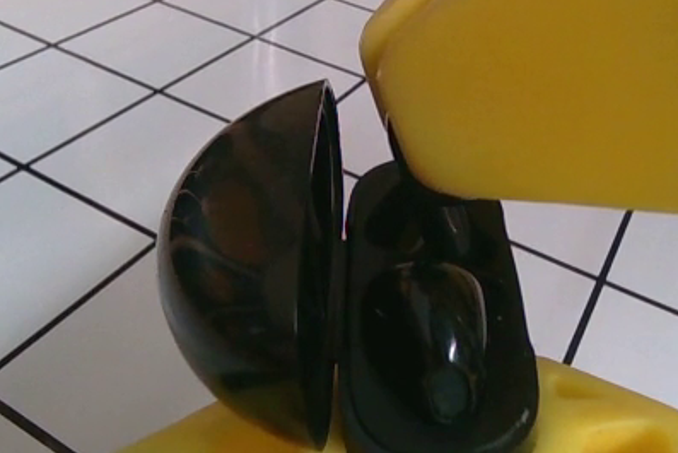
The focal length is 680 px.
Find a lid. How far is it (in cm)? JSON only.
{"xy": [251, 243], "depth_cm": 6.2}
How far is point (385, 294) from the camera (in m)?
0.067
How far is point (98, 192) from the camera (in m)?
0.358
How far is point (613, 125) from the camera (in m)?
0.053
